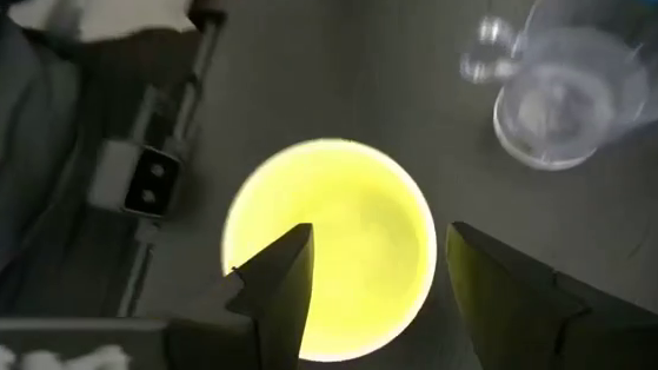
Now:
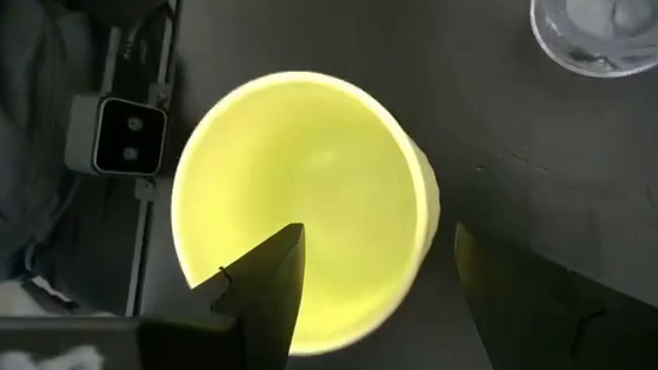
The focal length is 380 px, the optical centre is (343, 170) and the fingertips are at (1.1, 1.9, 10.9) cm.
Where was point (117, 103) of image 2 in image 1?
[148, 151]
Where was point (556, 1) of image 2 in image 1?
[512, 109]
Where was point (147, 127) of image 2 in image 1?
[166, 175]
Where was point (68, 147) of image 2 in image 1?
[96, 185]
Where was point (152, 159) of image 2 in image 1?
[164, 204]
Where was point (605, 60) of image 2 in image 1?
[547, 156]
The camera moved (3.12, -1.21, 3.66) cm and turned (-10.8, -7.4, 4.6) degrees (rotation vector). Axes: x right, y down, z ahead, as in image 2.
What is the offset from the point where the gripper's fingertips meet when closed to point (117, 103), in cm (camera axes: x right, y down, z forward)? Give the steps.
In image 1: (148, 151)
Lens distortion: small
Without the rotation = (148, 151) rotated by (10.8, 7.4, -4.6) degrees = (199, 94)
Parallax in x = 199 − 117 = 82 px
Pixels from centre = 199 − 343 = -144 px
Depth = (focal length × move right − pixels from centre × move ahead) / parallax = (380 × 3.12 − (-144) × 3.66) / 82 = (1185.6 − (-527.04)) / 82 = 1712.64 / 82 = 20.9 cm
Right of the camera ≈ -12.6 cm
Down from the camera ≈ -3.8 cm
Offset = (right, down, depth) − fingertips = (-12.6, -3.8, 20.9) − (1.1, 1.9, 10.9) = (-13.7, -5.7, 10.0) cm
Between the fingers? no
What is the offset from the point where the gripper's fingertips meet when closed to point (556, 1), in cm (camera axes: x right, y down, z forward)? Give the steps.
In image 1: (512, 109)
Lens distortion: small
Without the rotation = (512, 109) rotated by (10.8, 7.4, -4.6) degrees = (577, 7)
Parallax in x = 577 − 556 = 21 px
Pixels from centre = 577 − 343 = 234 px
Depth = (focal length × move right − pixels from centre × move ahead) / parallax = (380 × 3.12 − 234 × 3.66) / 21 = (1185.6 − 856.44) / 21 = 329.16 / 21 = 15.7 cm
Right of the camera ≈ 8.9 cm
Down from the camera ≈ -7.1 cm
Offset = (right, down, depth) − fingertips = (8.9, -7.1, 15.7) − (1.1, 1.9, 10.9) = (7.8, -9.0, 4.8) cm
Between the fingers? no
